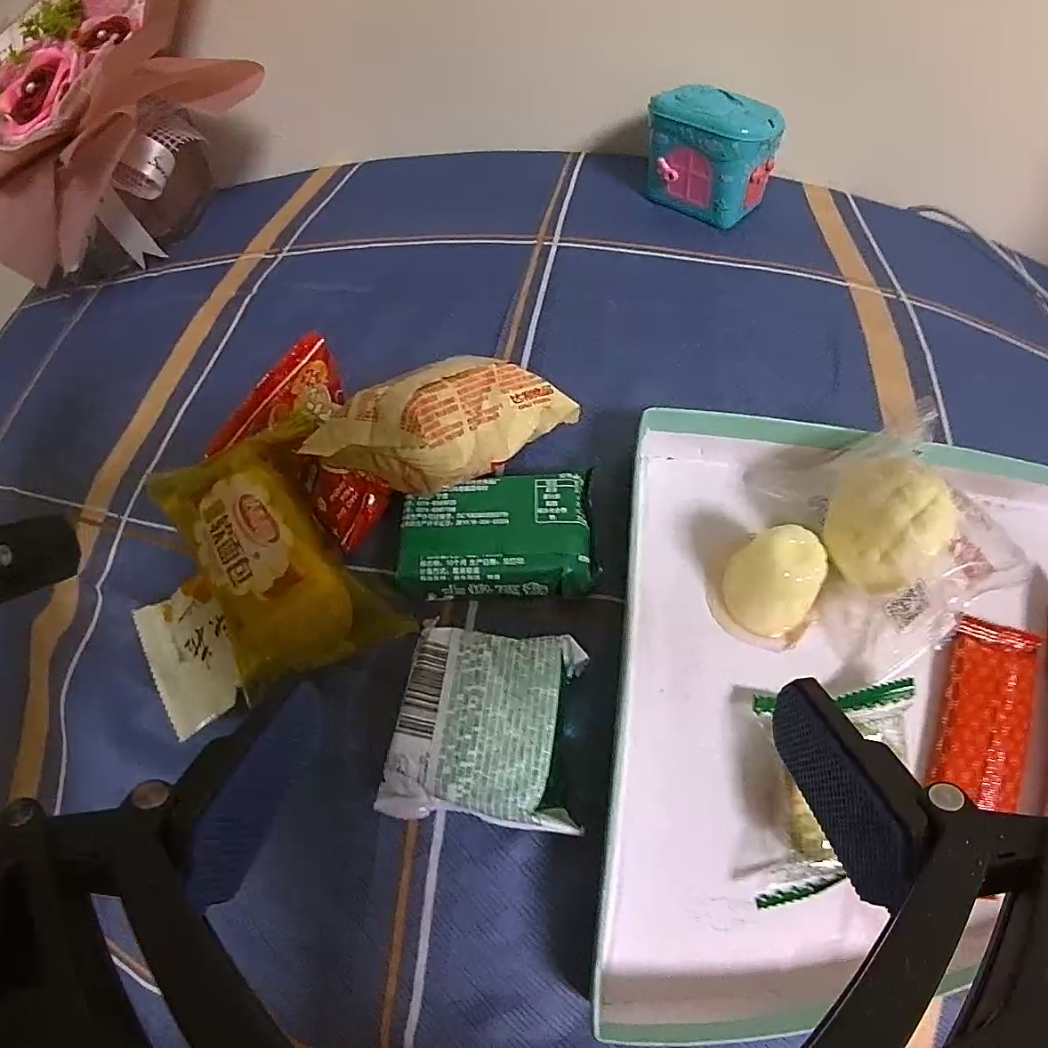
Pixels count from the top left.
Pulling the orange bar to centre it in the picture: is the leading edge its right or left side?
left
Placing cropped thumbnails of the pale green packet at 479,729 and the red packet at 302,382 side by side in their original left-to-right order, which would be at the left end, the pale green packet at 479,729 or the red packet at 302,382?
the red packet
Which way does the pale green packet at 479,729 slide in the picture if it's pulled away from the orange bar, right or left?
left
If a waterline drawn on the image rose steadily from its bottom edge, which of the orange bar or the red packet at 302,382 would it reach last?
the red packet
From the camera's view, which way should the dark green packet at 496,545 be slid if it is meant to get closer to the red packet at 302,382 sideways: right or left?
left
